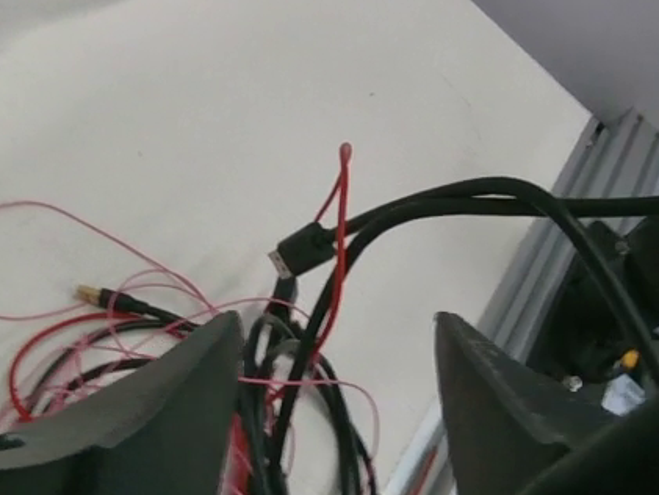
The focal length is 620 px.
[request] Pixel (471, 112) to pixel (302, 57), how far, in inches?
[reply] ~6.8 in
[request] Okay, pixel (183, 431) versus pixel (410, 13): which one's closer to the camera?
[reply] Pixel (183, 431)
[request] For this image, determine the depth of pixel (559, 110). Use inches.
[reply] ~25.4 in
